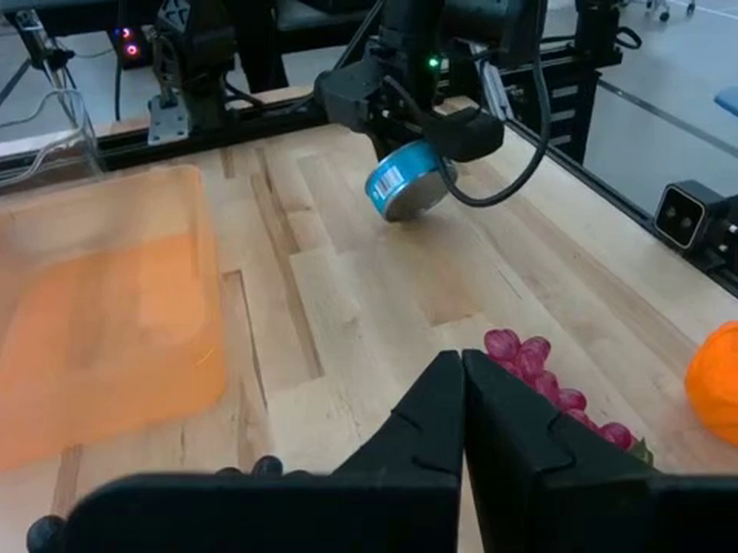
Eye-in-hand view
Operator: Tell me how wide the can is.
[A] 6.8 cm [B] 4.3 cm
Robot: [A]
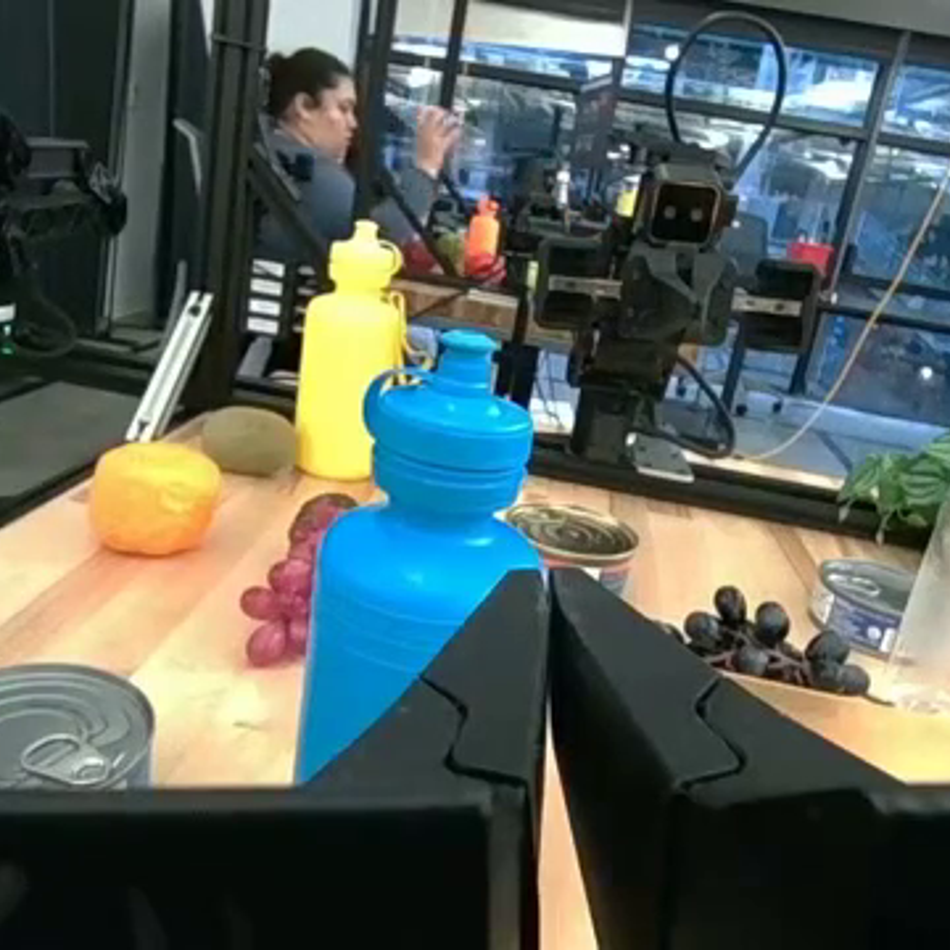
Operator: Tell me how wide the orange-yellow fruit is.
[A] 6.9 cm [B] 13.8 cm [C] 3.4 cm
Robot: [A]
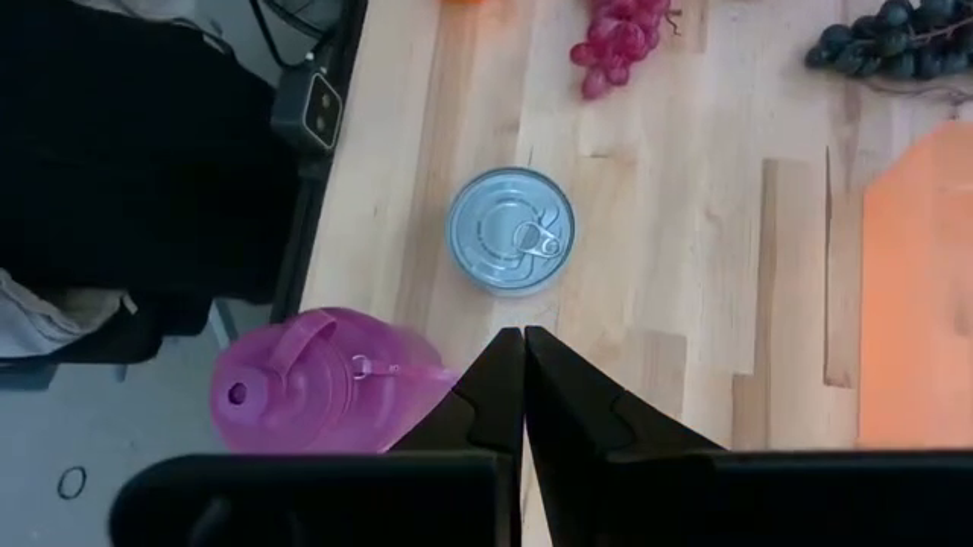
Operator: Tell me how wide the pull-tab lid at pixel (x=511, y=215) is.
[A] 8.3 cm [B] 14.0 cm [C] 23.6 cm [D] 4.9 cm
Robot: [A]
